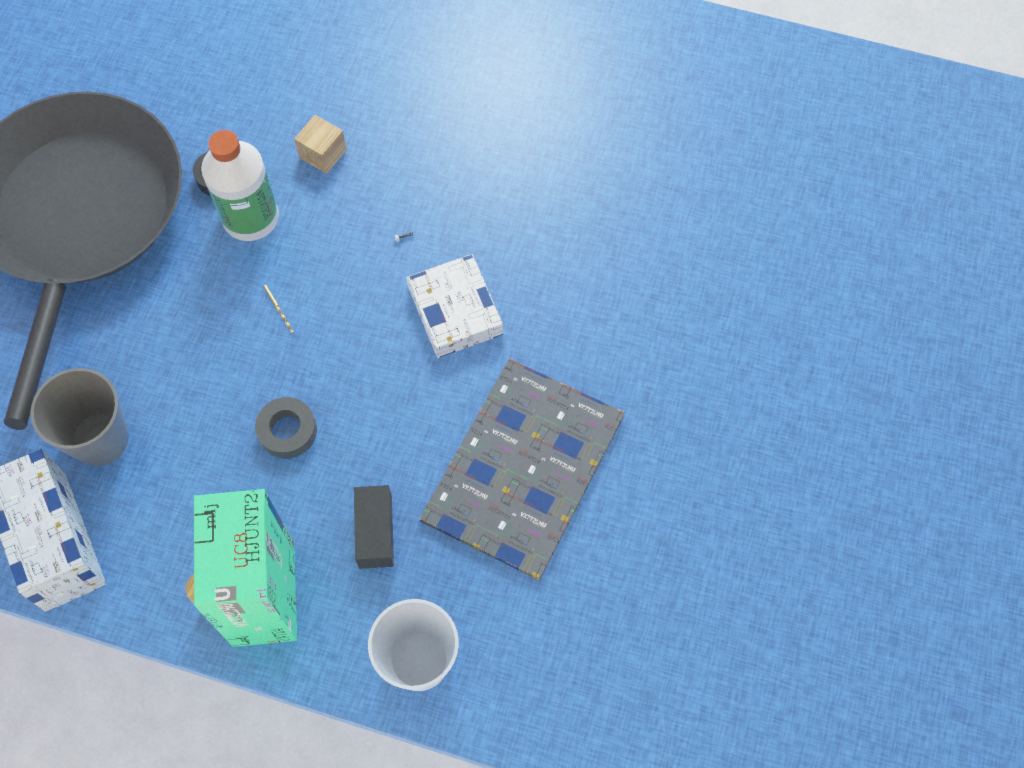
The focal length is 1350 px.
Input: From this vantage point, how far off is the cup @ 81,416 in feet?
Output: 4.5 ft
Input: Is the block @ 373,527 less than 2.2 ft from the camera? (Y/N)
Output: N
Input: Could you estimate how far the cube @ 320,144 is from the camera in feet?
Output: 4.8 ft
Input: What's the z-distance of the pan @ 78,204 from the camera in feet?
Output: 4.9 ft
